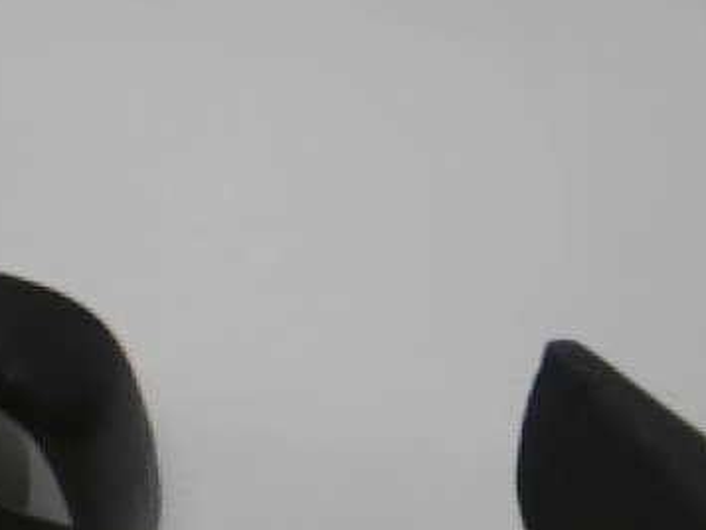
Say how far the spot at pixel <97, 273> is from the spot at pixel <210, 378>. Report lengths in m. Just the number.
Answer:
0.038
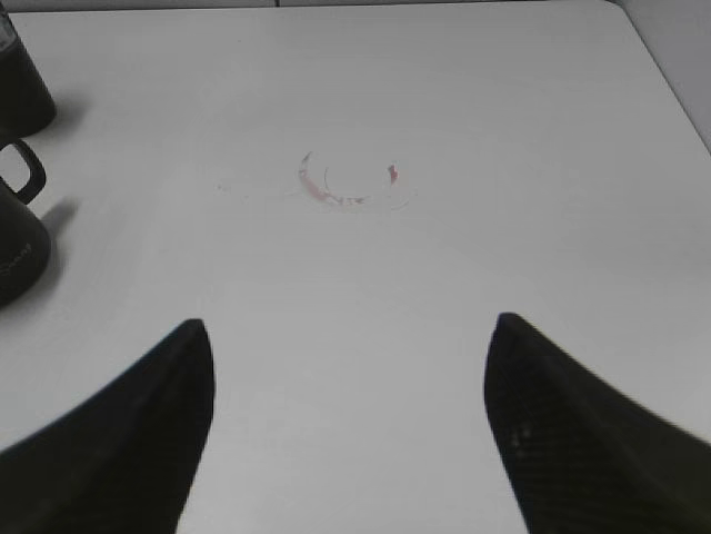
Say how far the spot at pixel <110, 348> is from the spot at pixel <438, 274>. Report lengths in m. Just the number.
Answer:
0.228
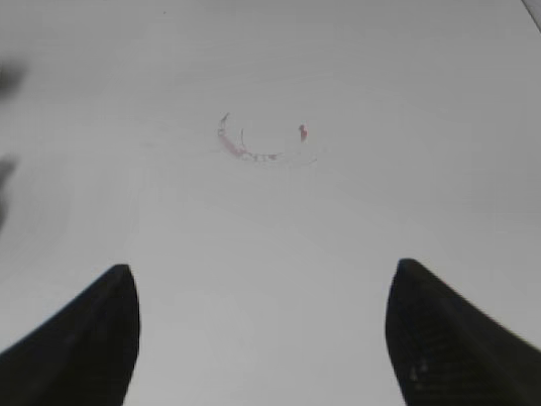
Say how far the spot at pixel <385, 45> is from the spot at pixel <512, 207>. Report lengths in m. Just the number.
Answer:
0.229
